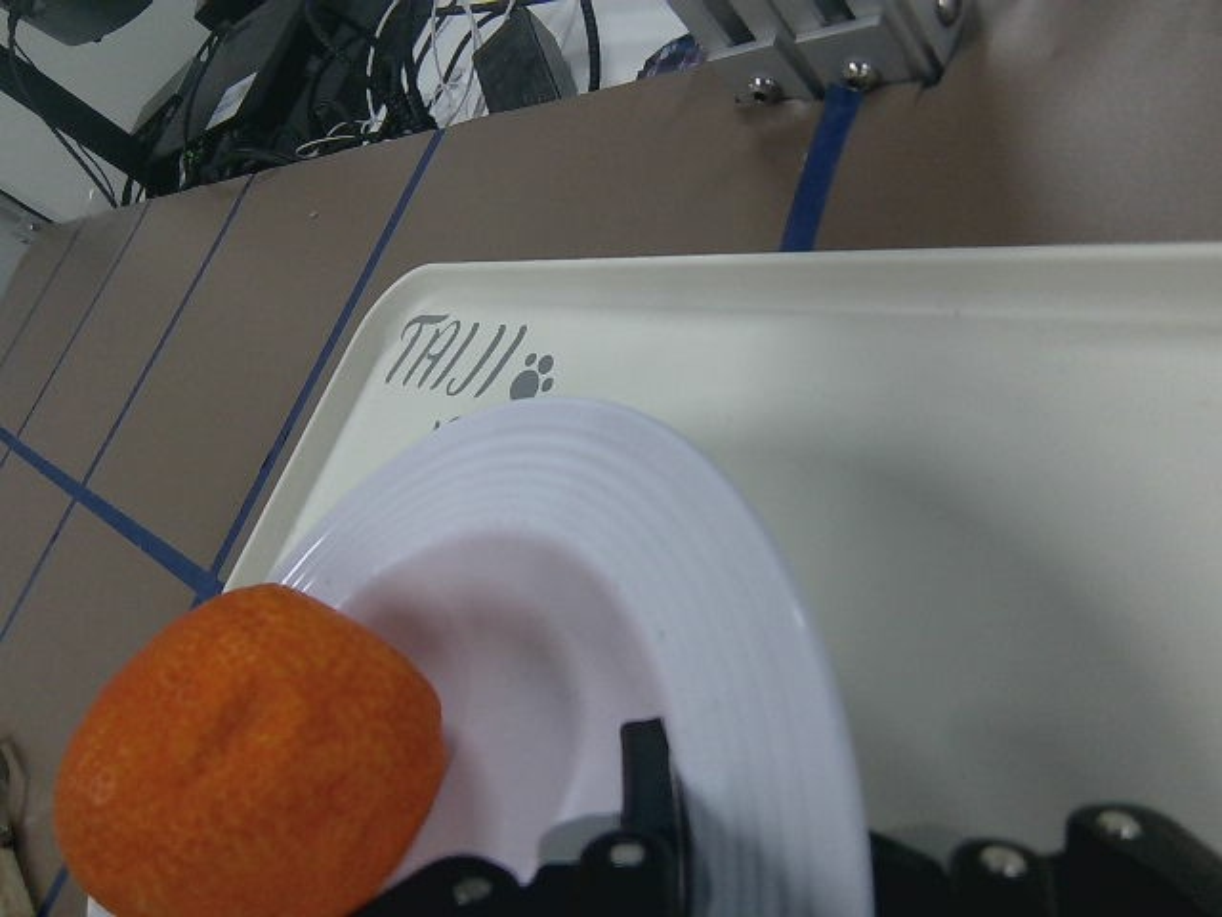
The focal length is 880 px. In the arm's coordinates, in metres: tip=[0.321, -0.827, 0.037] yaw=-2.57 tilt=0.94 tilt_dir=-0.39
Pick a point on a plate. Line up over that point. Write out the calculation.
Plate: pixel (566, 568)
Spot straight below the gripper: (754, 812)
Error right in the picture ≈ 0.004 m
Error up in the picture ≈ 0.027 m
Picture right, in the arm's axes = (cos(yaw), sin(yaw)) = (cos(-2.57), sin(-2.57)) = (-0.841, -0.541)
Picture up, in the arm's axes = (-sin(yaw), cos(yaw)) = (0.541, -0.841)
Move = error right × picture right + error up × picture up = 0.004 × (-0.841, -0.541) + 0.027 × (0.541, -0.841) = (0.011, -0.025) m
Goal = tip + move = (0.321, -0.827) + (0.011, -0.025) = (0.332, -0.852) m
Distance to move = √(0.011² + (-0.025)²) = 0.027 m
Lined up to begin with (within 0.02 m)? 0.027 ≥ 0.02, so no
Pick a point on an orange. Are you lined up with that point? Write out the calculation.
Orange: pixel (252, 772)
Spot straight below the gripper: (754, 812)
Error right in the picture ≈ -0.047 m
Error up in the picture ≈ -0.001 m
Picture right, in the arm's axes = (cos(yaw), sin(yaw)) = (cos(-2.57), sin(-2.57)) = (-0.841, -0.541)
Picture up, in the arm's axes = (-sin(yaw), cos(yaw)) = (0.541, -0.841)
Move = error right × picture right + error up × picture up = -0.047 × (-0.841, -0.541) + (-0.001) × (0.541, -0.841) = (0.039, 0.026) m
Goal = tip + move = (0.321, -0.827) + (0.039, 0.026) = (0.360, -0.801) m
Distance to move = √(0.039² + 0.026²) = 0.047 m
Lined up (within 0.02 m)? 0.047 ≥ 0.02, so no
